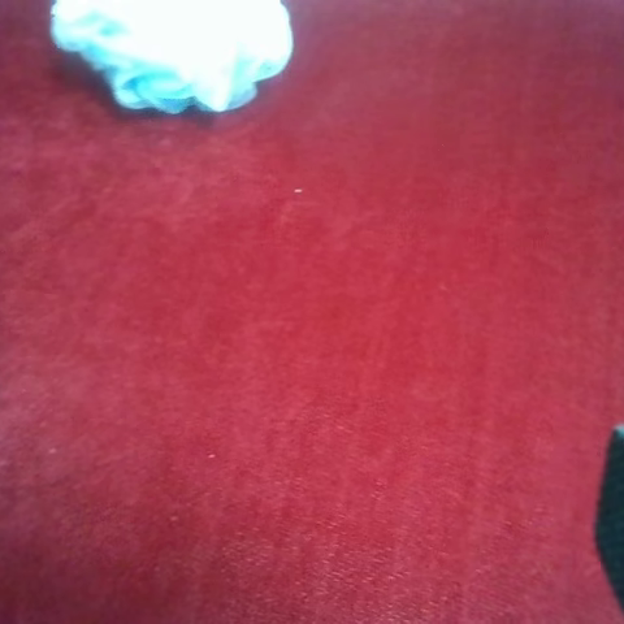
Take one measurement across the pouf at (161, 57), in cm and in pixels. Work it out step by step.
Physical size ≈ 12.5 cm
Endpoints: (82, 57), (290, 57)
Size in pixels = 290 - 82 = 208 px
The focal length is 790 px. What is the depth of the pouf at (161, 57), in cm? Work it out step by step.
Distance from the camera = focal length * physical size / size in pixels = 790 * 12.5 / 208 = 47.5 cm
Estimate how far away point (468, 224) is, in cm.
46.2
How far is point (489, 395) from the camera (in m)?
0.402
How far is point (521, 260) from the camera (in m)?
0.447
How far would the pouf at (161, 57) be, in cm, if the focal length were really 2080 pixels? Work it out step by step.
Distance from the camera = focal length * physical size / size in pixels = 2080 * 12.5 / 208 = 125.0 cm
